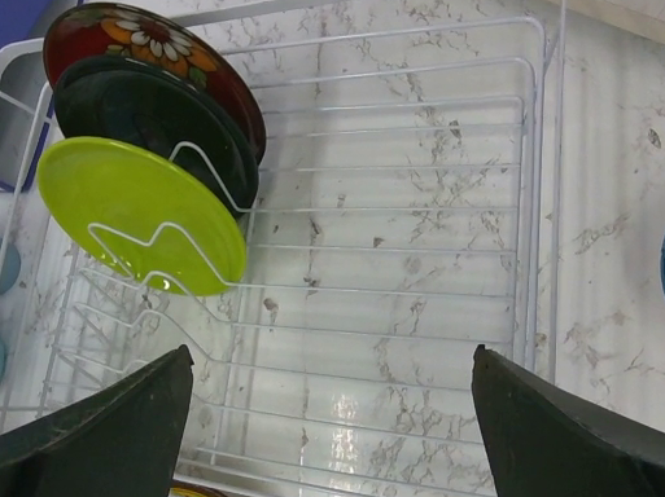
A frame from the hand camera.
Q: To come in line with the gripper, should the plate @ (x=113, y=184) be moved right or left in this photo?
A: Right
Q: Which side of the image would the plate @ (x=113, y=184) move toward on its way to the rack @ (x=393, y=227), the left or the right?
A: Right
